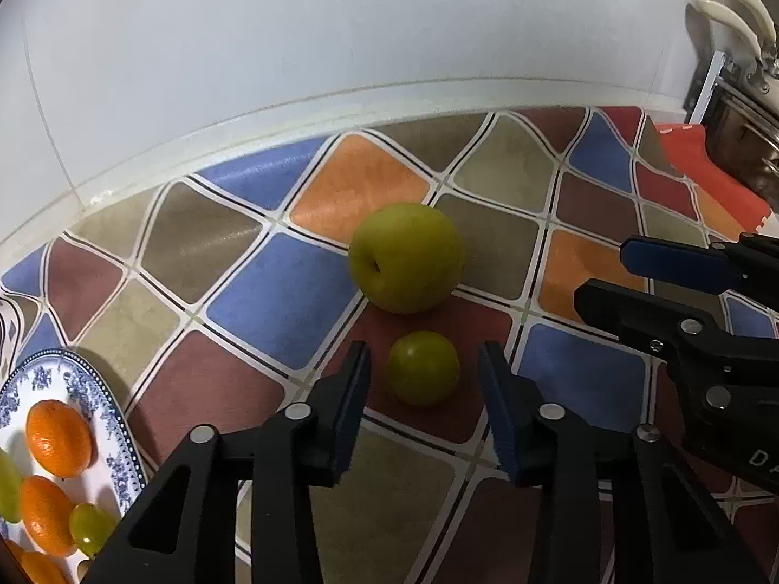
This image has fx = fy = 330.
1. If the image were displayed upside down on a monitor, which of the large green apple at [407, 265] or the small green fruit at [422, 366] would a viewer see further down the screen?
the large green apple
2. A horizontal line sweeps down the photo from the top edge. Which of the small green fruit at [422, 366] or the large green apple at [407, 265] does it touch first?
the large green apple
